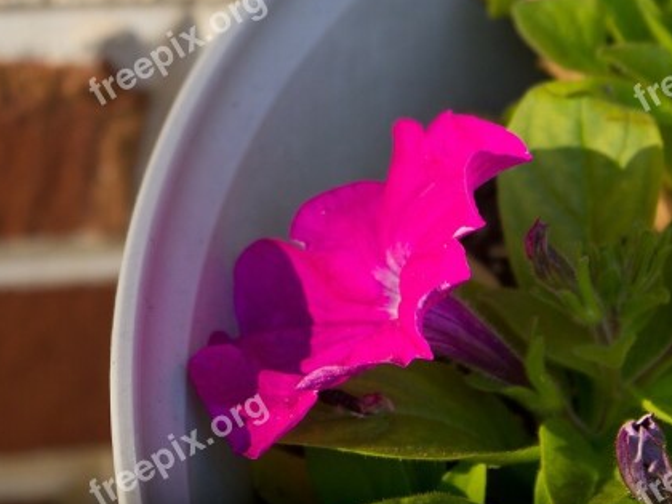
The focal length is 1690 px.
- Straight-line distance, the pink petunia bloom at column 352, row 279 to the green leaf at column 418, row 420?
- 2.8 cm
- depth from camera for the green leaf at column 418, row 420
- 29.0 cm
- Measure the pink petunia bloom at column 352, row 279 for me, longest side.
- 6.6 cm
